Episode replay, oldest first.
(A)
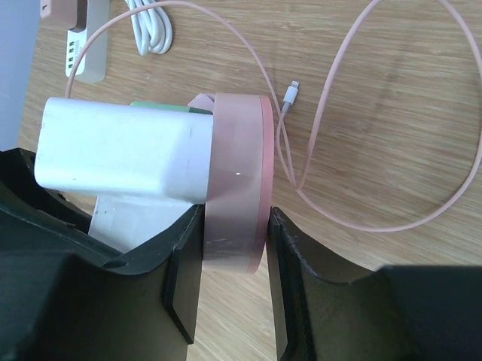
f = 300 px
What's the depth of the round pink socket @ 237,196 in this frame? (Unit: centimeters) About 12.5 centimetres.
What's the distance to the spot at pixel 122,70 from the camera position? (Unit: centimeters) About 39.0 centimetres.
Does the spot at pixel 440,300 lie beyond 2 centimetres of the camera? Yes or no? Yes.
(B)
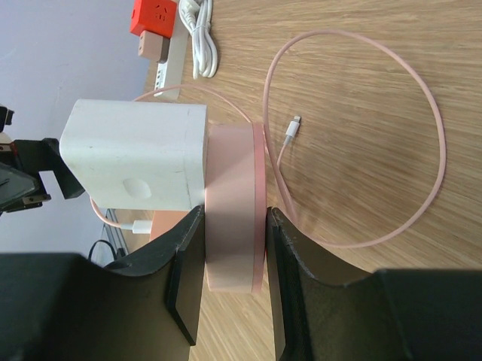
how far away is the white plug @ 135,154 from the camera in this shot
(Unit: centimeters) About 11.5 centimetres.
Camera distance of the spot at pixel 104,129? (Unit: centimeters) About 11.8 centimetres.
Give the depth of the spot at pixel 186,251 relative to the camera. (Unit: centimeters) About 8.9 centimetres.
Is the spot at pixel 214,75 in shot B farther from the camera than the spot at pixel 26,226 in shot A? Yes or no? Yes.
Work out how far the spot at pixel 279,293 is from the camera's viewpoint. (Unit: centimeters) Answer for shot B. About 10.5 centimetres.
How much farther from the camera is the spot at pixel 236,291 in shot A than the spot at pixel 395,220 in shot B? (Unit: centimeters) 9.1 centimetres.
